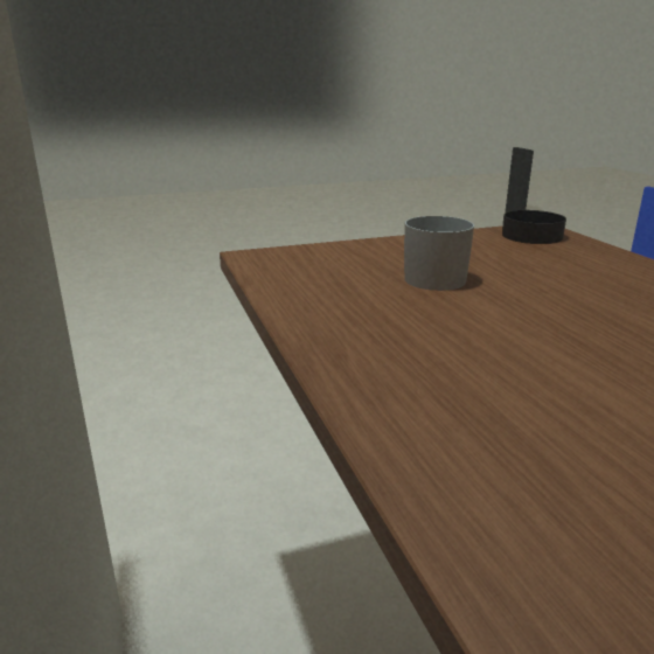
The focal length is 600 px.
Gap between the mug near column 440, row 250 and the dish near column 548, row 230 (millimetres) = 184
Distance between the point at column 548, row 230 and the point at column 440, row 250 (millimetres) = 314
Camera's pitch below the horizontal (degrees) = 24
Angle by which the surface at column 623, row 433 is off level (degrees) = 0
